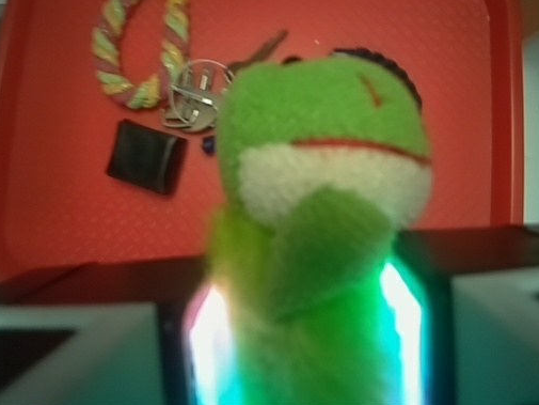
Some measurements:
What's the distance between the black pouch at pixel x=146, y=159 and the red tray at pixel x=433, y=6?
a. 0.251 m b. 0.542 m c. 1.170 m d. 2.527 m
a

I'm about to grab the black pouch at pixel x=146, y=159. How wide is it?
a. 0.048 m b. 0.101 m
a

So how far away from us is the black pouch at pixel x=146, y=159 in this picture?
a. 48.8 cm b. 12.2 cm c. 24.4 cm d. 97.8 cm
c

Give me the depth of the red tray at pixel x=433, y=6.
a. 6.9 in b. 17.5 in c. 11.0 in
c

